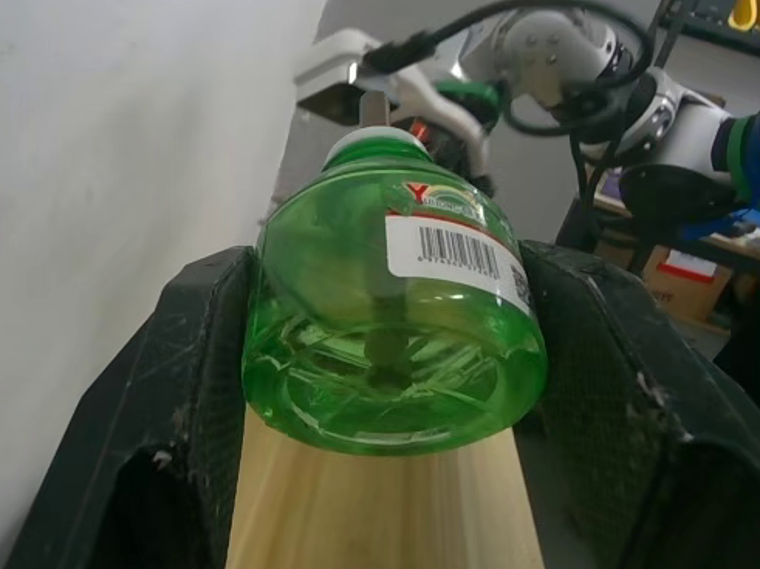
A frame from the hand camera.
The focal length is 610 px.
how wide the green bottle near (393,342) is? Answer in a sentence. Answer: The width of the green bottle near (393,342) is 3.9 cm.
